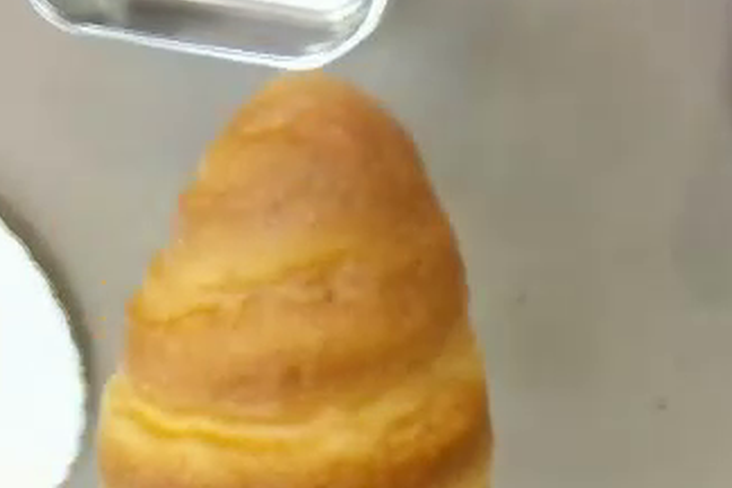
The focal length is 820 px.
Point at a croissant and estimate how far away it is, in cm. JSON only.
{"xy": [297, 434], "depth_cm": 9.5}
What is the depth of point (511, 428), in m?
0.35
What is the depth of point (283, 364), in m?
0.09
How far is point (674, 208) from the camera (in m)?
0.28
